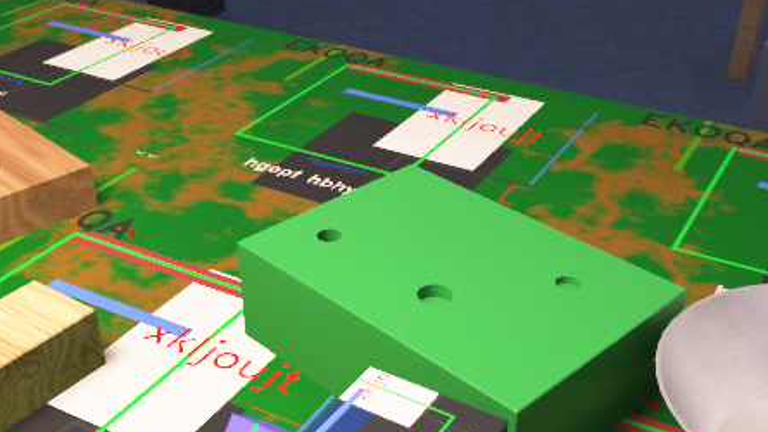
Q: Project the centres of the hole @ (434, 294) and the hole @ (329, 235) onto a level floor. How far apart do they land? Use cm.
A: 6.0 centimetres
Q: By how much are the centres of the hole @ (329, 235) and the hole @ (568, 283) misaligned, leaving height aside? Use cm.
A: 10.0 centimetres
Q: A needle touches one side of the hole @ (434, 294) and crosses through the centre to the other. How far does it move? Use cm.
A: 1.4 centimetres
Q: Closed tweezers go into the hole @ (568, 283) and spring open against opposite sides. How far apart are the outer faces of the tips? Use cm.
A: 1.0 centimetres
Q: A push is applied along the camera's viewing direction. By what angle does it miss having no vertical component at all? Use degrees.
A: 29°
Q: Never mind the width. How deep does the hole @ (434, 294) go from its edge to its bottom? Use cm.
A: 0.6 centimetres
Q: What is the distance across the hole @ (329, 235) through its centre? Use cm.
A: 1.0 centimetres
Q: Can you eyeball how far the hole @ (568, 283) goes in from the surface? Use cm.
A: 0.3 centimetres
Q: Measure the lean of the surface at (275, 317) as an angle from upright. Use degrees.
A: 0°
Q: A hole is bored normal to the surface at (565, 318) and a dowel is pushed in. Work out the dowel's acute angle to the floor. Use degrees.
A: 90°
